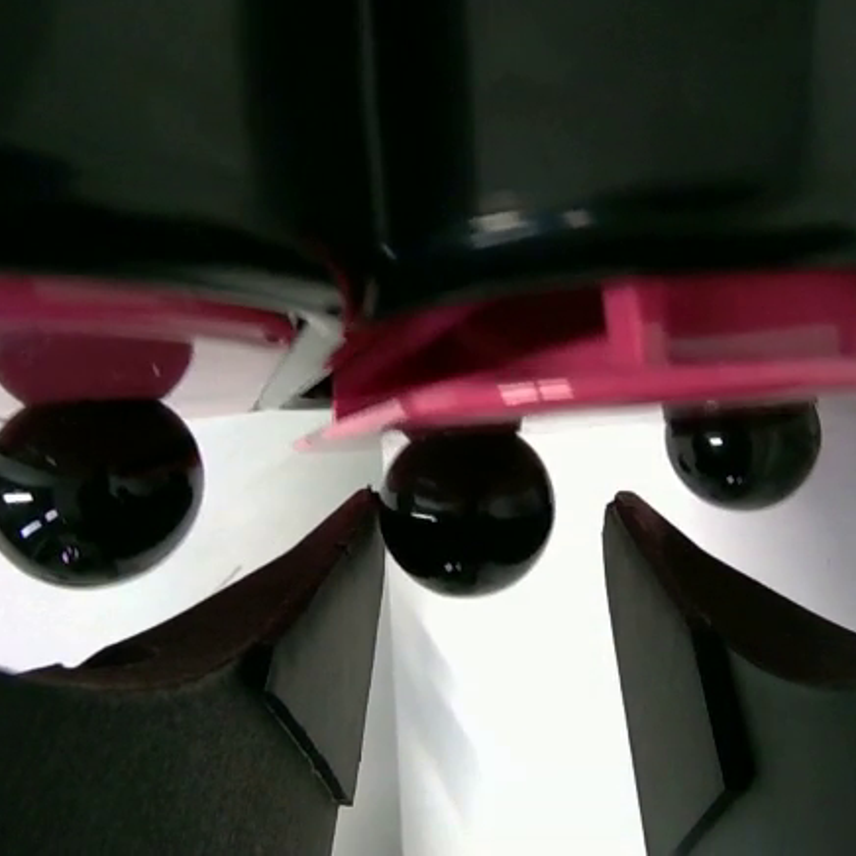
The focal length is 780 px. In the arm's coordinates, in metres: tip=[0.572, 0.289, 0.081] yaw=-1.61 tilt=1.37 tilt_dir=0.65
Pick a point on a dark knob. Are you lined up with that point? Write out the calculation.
Dark knob: at (466, 509)
Spot straight below the gripper: (843, 487)
Gap right in the image ~ 0.018 m (measured in the arm's xy plane; from this camera angle, the point appears left of the landing spot)
Gap up in the image ~ 0.003 m
Image right, in the arm's axes = (cos(yaw), sin(yaw)) = (cos(-1.61), sin(-1.61)) = (-0.039, -0.999)
Image up, in the arm's axes = (-sin(yaw), cos(yaw)) = (0.999, -0.039)
Move = gap right * image right + gap up * image up = 0.018 * (-0.039, -0.999) + 0.003 * (0.999, -0.039) = (0.002, -0.018) m
Goal = tip + move = (0.572, 0.289) + (0.002, -0.018) = (0.574, 0.271) m
Distance to move = sqrt(0.002**2 + (-0.018)**2) = 0.018 m
Lined up (within 0.02 m)? 0.018 < 0.02, so yes
